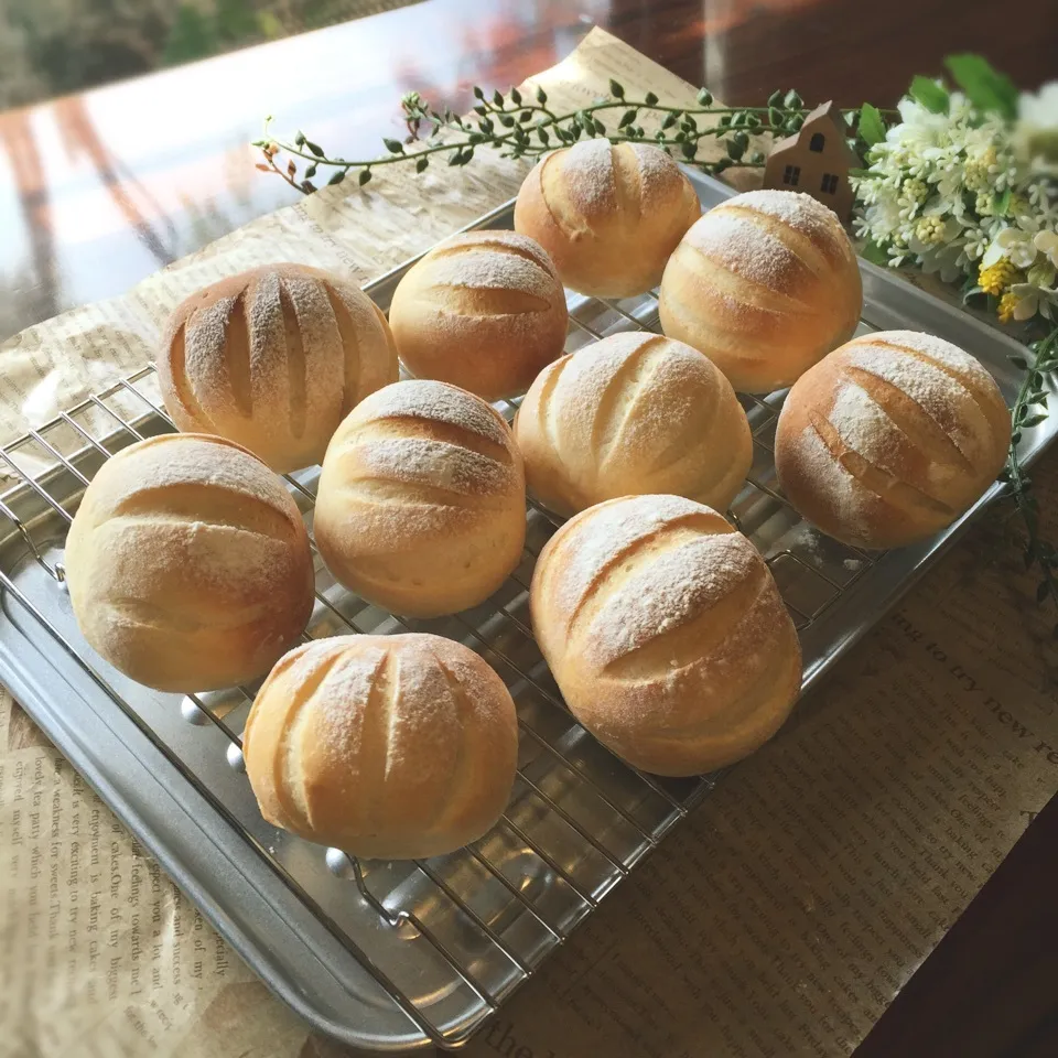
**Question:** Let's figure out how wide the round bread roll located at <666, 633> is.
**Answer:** Roughly 7.9 cm

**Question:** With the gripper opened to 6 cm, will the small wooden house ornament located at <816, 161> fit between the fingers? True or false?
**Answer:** True

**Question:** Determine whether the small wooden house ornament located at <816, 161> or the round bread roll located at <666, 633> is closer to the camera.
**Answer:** The round bread roll

